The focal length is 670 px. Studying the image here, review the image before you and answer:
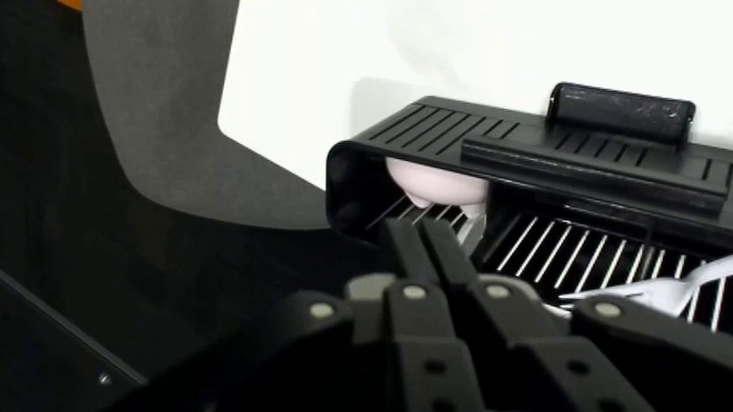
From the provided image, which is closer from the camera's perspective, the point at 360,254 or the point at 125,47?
the point at 125,47

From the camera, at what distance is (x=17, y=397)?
2453 mm

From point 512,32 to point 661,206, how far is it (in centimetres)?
15.4

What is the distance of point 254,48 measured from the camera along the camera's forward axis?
0.511 meters

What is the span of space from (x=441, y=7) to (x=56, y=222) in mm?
1780

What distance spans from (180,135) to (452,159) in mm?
679

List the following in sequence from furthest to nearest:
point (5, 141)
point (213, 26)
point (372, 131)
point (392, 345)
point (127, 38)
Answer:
1. point (5, 141)
2. point (127, 38)
3. point (213, 26)
4. point (372, 131)
5. point (392, 345)

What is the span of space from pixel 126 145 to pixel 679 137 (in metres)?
0.812

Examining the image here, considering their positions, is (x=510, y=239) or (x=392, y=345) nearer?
(x=392, y=345)

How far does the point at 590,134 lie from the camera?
39.8 centimetres

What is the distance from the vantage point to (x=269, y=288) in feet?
5.142

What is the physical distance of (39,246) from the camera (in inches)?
78.84

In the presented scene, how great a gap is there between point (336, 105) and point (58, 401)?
222.8 cm

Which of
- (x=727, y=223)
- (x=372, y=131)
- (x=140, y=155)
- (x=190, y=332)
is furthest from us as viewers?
(x=190, y=332)

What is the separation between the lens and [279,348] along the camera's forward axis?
4.27 inches

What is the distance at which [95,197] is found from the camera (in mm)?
1780

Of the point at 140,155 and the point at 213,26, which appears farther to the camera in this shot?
the point at 140,155

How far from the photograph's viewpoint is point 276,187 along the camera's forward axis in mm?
899

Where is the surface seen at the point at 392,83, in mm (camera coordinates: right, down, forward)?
(17, -86, 468)

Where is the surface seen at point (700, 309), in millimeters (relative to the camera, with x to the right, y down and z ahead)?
(160, 50, 344)

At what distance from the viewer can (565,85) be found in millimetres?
410

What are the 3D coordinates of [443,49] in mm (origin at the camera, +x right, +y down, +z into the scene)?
(49, -103, 443)

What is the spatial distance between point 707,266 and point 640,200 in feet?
0.156
